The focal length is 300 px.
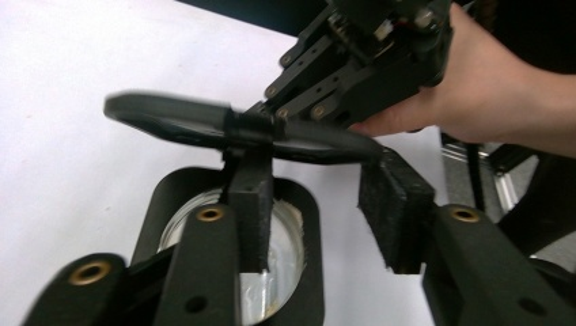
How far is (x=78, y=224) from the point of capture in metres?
0.187

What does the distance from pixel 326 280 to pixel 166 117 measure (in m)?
0.160

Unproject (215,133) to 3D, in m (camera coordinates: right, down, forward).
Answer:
(-0.021, -0.008, 0.083)

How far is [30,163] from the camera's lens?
20.3 cm

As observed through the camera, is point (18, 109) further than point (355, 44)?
Yes

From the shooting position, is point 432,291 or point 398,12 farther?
point 398,12

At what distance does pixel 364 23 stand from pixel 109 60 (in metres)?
0.254

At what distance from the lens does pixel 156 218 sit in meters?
0.119

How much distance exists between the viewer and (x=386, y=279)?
0.687 ft

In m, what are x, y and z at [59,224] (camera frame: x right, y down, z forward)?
(-0.145, 0.039, 0.185)

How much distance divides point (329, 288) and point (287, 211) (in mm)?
95

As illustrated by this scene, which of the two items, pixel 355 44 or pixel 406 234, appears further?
pixel 355 44

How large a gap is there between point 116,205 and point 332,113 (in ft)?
0.518

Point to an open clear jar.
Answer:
(290,238)

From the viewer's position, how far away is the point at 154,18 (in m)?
0.326

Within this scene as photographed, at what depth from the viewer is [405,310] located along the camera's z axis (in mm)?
199

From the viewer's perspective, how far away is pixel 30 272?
0.167 m

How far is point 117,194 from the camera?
204mm
